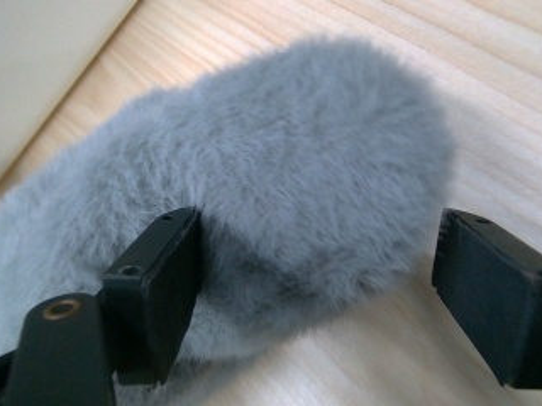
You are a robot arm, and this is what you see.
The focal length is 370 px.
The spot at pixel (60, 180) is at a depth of 4.8 in.
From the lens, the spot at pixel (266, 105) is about 4.2 in away.
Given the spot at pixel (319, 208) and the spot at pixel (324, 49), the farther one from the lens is the spot at pixel (324, 49).
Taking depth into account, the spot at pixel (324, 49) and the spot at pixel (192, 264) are 3.0 in apart.
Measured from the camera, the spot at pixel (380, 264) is 3.6 in away.
